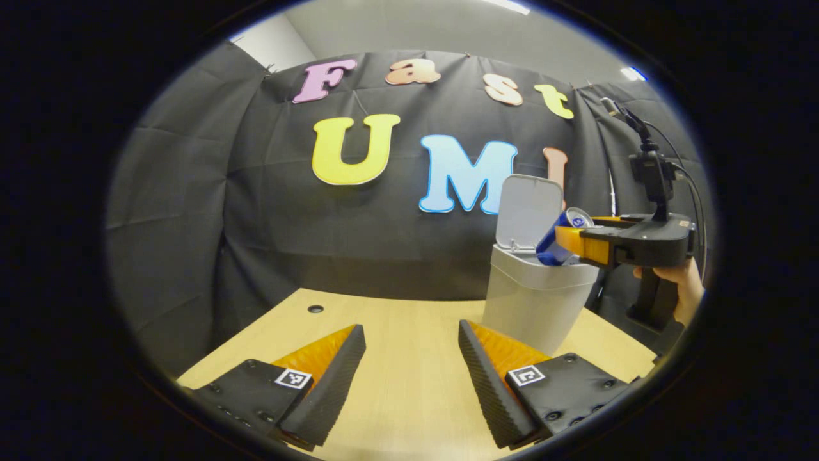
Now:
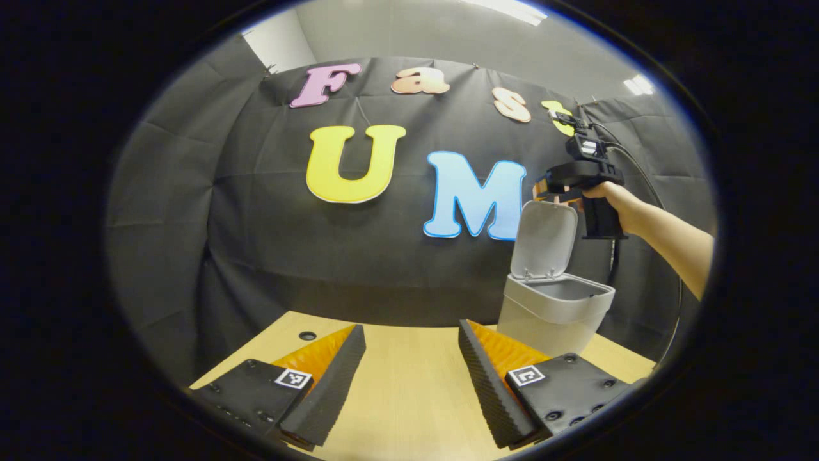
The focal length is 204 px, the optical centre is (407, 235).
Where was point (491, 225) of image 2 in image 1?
[484, 200]
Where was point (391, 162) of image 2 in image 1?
[388, 147]
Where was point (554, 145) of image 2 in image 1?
[546, 125]
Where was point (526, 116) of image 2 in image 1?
[517, 100]
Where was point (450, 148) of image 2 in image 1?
[442, 132]
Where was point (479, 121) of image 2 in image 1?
[470, 106]
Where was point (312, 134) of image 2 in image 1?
[315, 126]
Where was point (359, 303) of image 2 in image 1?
[362, 277]
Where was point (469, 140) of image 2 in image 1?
[460, 124]
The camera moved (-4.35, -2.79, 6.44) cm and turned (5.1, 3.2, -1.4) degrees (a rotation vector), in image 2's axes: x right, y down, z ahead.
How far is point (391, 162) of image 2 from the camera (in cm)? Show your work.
Same point in image 1: (388, 147)
Lens distortion: too large to triangulate
Depth by eye ≈ 57.6 cm
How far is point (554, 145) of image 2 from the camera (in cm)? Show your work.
Same point in image 1: (546, 125)
Lens distortion: too large to triangulate
Depth by eye ≈ 60.6 cm
